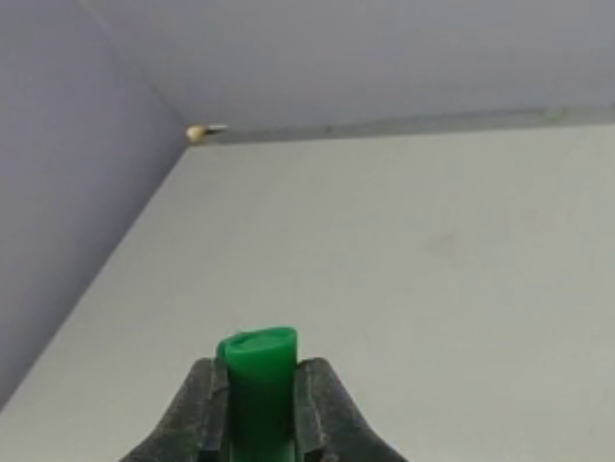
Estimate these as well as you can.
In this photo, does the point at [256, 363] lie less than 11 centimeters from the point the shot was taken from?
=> No.
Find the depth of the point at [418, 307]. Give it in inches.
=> Close to 24.9 inches.
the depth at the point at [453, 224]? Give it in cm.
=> 67.2 centimeters from the camera.
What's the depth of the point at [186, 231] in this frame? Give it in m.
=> Looks like 0.861 meters.
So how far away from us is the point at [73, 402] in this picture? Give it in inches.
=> That's 30.3 inches.
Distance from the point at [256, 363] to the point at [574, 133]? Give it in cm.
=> Estimated: 57.2 centimeters.
